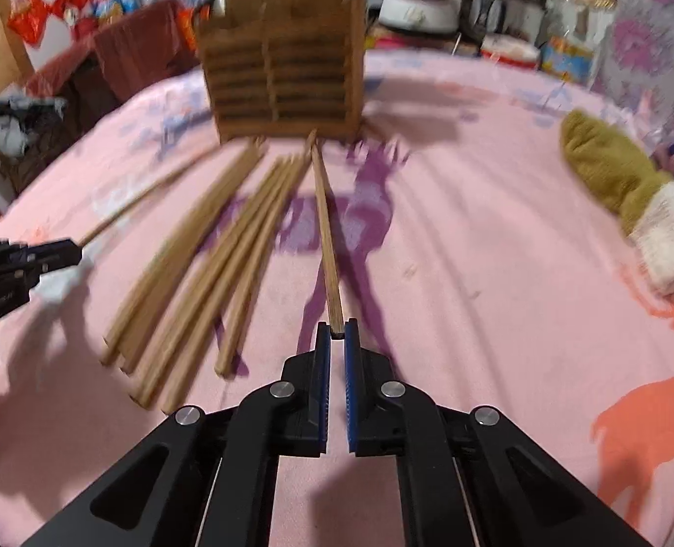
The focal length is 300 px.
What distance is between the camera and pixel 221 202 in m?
0.207

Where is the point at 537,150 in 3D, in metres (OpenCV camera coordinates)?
(0.202, -0.121, 0.236)

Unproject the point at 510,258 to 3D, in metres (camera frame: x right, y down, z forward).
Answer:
(0.104, -0.008, 0.161)

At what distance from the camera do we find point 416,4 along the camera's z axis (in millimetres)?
512

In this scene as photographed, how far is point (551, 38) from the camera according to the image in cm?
34.3

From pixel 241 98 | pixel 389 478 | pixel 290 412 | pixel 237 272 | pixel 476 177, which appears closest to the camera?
pixel 290 412

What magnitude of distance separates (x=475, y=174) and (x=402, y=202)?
0.242ft

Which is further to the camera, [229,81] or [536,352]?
[229,81]

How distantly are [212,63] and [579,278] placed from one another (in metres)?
0.337

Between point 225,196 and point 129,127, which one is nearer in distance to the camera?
point 225,196

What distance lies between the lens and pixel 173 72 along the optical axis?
1493mm

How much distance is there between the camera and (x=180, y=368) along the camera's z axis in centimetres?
13.4

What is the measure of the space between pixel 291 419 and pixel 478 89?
447mm

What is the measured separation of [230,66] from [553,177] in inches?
12.05

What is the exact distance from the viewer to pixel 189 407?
6.6cm

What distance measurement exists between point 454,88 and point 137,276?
1.370 feet

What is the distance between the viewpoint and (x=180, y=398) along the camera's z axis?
0.409 ft

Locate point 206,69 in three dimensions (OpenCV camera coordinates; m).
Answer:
(-0.122, -0.187, 0.215)

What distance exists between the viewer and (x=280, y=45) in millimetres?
191

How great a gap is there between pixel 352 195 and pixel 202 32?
0.676 feet

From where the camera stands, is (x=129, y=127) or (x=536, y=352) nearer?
(x=536, y=352)

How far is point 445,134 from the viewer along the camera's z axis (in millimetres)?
252

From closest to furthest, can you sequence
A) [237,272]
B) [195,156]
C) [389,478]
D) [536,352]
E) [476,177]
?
[389,478] < [536,352] < [237,272] < [476,177] < [195,156]
